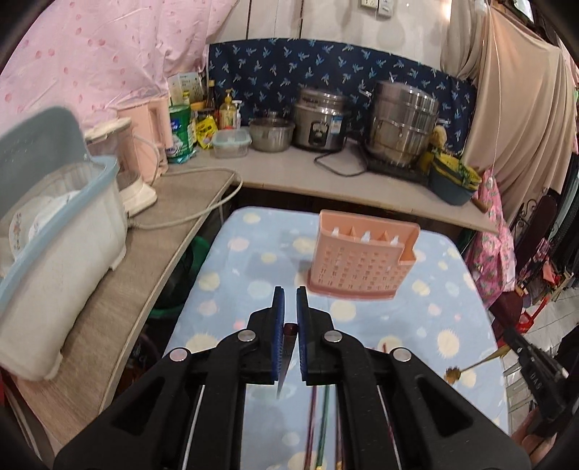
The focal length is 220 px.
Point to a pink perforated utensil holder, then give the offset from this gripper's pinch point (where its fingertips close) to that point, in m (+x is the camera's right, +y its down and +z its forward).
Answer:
[362, 259], offset (0.117, 0.006, 0.220)

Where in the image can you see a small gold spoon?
(470, 366)

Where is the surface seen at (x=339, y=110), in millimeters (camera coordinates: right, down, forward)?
(199, -496, 780)

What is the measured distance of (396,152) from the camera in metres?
0.742

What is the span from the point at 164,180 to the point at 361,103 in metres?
0.972

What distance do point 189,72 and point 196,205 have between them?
0.864 meters

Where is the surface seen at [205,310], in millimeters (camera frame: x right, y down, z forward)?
(-153, 137, 363)

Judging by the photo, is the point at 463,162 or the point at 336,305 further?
the point at 463,162

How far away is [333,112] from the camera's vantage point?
771 mm

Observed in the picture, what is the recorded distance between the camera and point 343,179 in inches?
28.62

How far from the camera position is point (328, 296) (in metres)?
0.409

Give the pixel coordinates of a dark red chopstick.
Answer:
(285, 361)

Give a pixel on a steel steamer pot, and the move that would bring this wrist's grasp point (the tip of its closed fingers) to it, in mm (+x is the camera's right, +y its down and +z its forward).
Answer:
(402, 122), offset (404, -438, 527)

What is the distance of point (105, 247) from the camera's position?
267 millimetres

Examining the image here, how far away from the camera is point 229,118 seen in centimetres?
89.8

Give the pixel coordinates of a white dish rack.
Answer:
(54,235)

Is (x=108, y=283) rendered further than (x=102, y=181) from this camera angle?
Yes

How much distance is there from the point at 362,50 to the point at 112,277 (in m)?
1.255

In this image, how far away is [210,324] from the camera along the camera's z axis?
34.4 centimetres

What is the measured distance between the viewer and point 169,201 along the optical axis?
49.4 cm

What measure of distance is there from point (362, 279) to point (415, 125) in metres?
0.640

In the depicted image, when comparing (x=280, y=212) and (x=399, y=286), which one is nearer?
(x=399, y=286)

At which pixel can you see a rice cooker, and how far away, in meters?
(320,122), 0.789 meters
